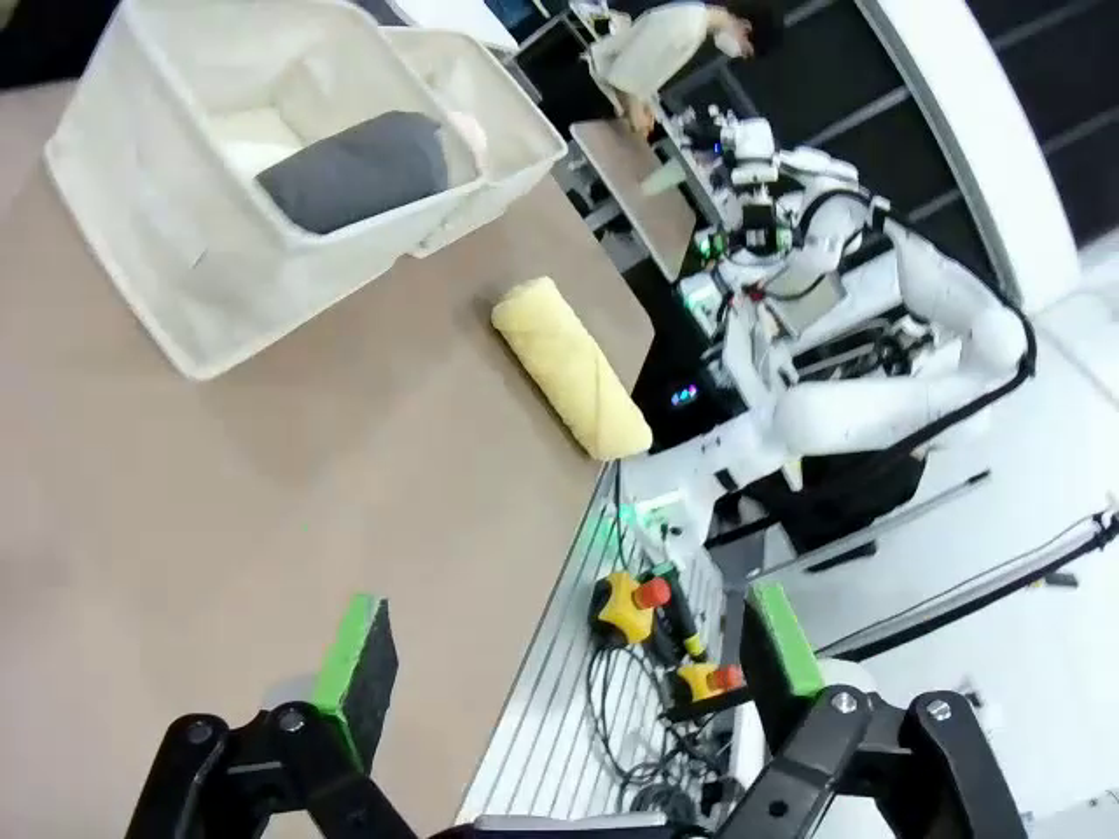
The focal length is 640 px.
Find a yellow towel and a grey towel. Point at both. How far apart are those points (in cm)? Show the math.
Yellow towel: pixel (563, 366), depth ≈ 67.3 cm
Grey towel: pixel (359, 165), depth ≈ 36.4 cm
Gap across the image ≈ 16.5 cm
Depth gap = 67.3 − 36.4 = 30.9 cm
Distance = √(gap across the image² + depth gap²) = √(16.5² + 30.9²) = 35.0 cm
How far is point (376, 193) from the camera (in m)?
0.374
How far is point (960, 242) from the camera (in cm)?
360.2
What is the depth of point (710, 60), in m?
3.647
